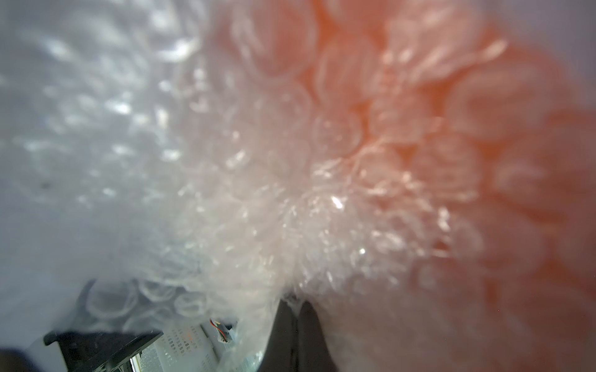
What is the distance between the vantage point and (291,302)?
0.273 ft

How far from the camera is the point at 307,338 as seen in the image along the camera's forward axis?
0.218 ft

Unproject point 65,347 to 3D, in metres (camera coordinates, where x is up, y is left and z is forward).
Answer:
(-0.163, 0.244, 0.222)

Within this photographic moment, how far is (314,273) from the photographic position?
81mm

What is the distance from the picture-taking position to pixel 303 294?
85 millimetres

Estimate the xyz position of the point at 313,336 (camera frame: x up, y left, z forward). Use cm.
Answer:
(-4.6, -0.6, 6.7)

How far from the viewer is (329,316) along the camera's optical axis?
0.272 ft

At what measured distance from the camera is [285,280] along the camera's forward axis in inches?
3.48

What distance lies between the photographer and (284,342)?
0.214 feet

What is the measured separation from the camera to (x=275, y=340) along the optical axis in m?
0.066

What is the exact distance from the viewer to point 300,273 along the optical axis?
3.31 inches

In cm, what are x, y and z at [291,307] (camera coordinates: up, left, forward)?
(-4.4, 0.1, 8.1)
